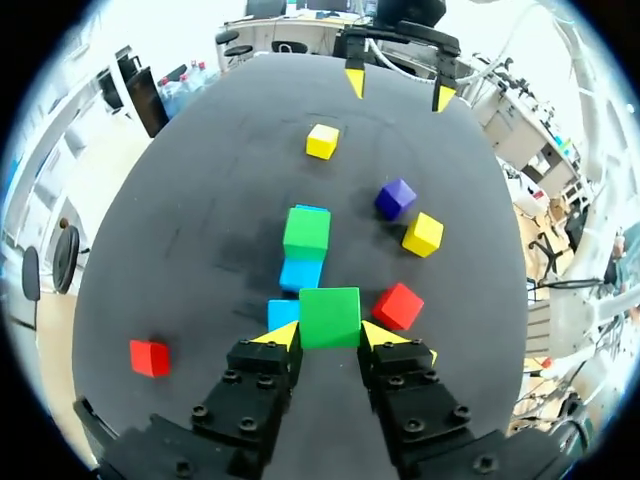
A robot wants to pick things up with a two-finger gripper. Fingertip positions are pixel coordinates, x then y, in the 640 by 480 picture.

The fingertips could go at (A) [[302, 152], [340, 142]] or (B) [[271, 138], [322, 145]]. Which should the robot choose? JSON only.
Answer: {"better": "A", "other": "finger_hits_object"}

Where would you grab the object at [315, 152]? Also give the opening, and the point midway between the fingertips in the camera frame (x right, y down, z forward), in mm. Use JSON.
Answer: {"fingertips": [[304, 141], [341, 153]], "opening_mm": 53, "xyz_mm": [-9, -127, 254]}

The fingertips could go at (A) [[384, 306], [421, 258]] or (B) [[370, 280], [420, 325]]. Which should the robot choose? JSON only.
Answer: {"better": "B", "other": "finger_hits_object"}

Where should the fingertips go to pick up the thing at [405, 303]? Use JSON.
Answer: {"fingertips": [[371, 292], [412, 324]]}

